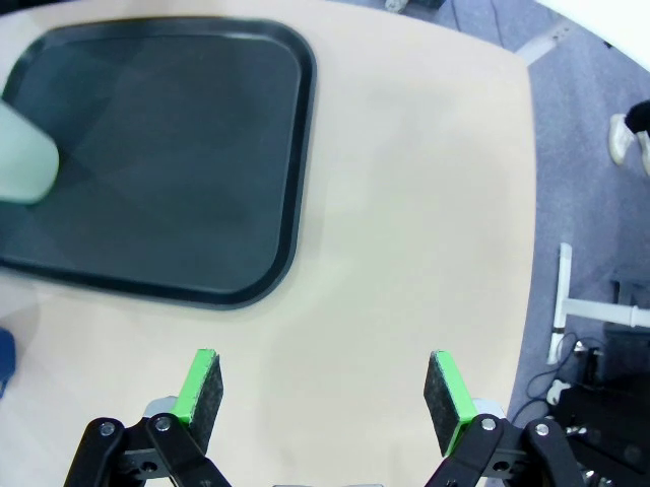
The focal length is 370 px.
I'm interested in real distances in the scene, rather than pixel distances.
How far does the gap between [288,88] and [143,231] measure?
0.585ft

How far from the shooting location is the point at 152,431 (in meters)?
0.087

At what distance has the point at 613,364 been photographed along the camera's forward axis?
126.1 centimetres

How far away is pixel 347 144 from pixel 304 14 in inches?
5.86

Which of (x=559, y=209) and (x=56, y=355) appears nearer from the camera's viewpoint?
(x=56, y=355)

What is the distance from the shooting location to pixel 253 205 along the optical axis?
0.298 metres

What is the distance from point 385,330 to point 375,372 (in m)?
0.039

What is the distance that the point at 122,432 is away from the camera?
8.4 cm

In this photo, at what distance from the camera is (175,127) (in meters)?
0.292

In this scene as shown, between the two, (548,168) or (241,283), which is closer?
(241,283)

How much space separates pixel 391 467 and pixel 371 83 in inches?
14.52

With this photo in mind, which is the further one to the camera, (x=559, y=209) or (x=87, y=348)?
(x=559, y=209)

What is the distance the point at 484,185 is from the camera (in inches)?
13.02

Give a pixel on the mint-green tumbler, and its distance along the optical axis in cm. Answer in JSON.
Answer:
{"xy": [20, 156], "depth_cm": 21.1}

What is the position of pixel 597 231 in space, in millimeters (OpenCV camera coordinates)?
(1220, -97, 1330)

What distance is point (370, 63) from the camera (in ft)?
1.050

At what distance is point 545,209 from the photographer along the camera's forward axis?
1.290 m

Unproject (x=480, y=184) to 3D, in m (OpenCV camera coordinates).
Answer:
(0.150, -0.067, 0.330)
